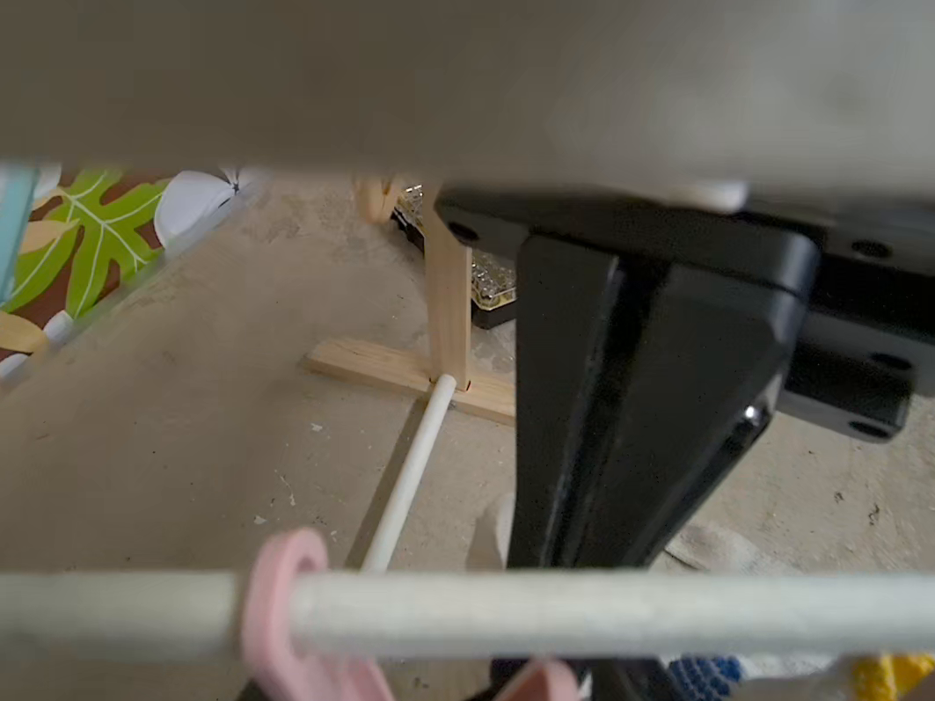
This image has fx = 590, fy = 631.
Q: Looking at the image, is the white rod at (410, 478) situated on the gripper's left or right?
a. left
b. right
A: a. left
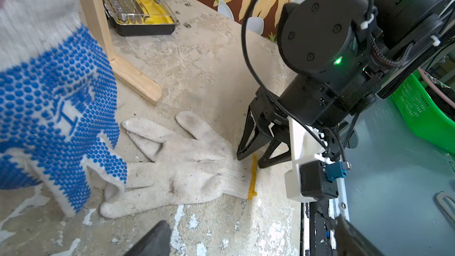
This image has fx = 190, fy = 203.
Q: Looking at the image, is the white clip at (364, 24) situated on the gripper's left or right?
a. right
b. left
A: a. right
